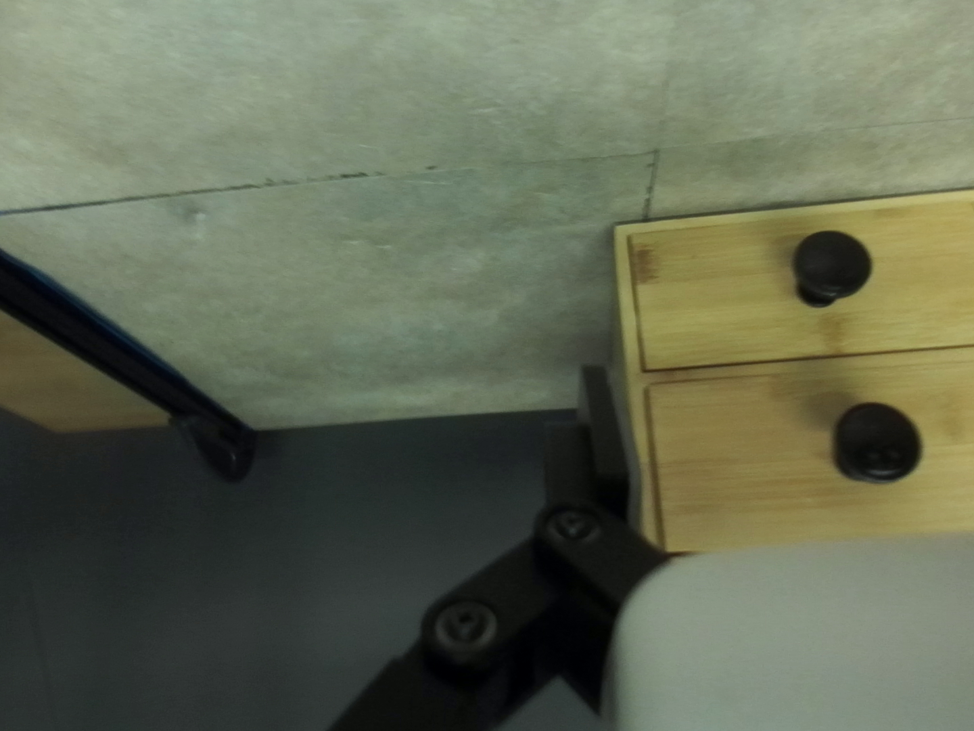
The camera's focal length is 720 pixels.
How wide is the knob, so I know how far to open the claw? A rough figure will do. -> I'd put it at 29 mm.
